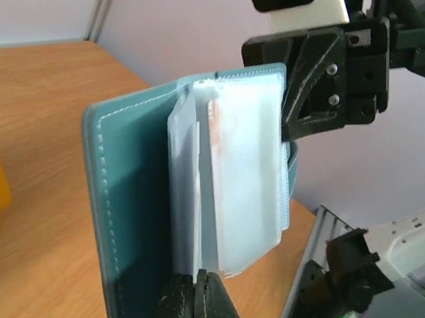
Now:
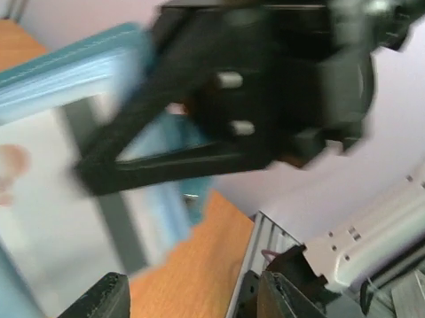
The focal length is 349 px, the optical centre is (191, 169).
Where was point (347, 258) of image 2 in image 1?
[403, 241]
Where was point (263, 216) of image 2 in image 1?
[325, 210]
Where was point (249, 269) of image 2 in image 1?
[311, 259]
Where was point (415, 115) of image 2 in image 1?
out of view
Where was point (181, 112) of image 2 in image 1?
hidden
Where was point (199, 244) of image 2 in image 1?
hidden
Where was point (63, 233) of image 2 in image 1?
hidden
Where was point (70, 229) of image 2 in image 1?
hidden
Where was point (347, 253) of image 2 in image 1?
[404, 238]
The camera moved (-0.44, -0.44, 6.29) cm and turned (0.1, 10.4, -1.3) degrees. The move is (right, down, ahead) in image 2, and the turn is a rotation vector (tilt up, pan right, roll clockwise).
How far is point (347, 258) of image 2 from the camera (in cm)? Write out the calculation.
Match in image 1: (403, 241)
Lens distortion: small
With the camera's turn undone = (403, 241) rotated by (-0.1, -10.4, 1.3) degrees = (323, 239)
Shift in x = 323 - 347 = -24 px
Pixels from centre = 323 - 191 = 132 px
Depth = (focal length * move right - pixels from centre * move ahead) / shift = (349 * (-0.44) - 132 * 6.29) / (-24) = (-153.56 - 830.28) / (-24) = -983.84 / (-24) = 41.0 cm
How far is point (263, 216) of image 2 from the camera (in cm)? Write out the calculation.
Match in image 1: (325, 210)
Lens distortion: small
With the camera's turn undone = (325, 210) rotated by (-0.1, -10.4, 1.3) degrees = (255, 211)
Shift in x = 255 - 263 = -8 px, too small to triangulate
Depth ≈ 78.9 cm
